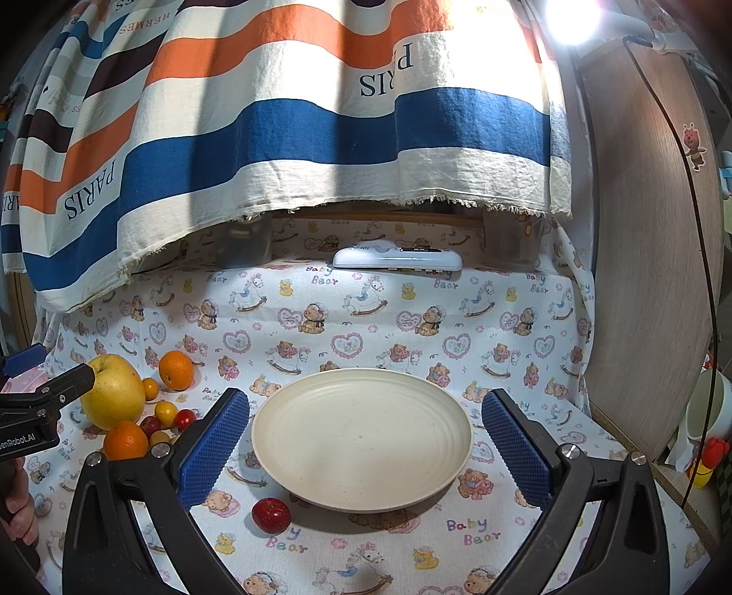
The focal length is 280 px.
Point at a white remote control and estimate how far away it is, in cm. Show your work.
Location: (357, 256)
Opposite edges: (334, 256), (462, 261)
Size in pixels = √((462 − 334)² + (261 − 256)²) = 128 px
Actual size ≈ 13.9 cm
Distance from the camera = focal length × actual size / size in pixels = 280 × 13.9 / 128 = 30.4 cm
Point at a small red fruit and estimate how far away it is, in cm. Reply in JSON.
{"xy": [270, 513], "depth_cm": 14.1}
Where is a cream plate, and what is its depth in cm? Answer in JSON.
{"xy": [352, 439], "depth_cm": 24.0}
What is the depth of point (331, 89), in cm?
24.0
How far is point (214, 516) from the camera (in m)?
0.143
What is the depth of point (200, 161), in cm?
23.1
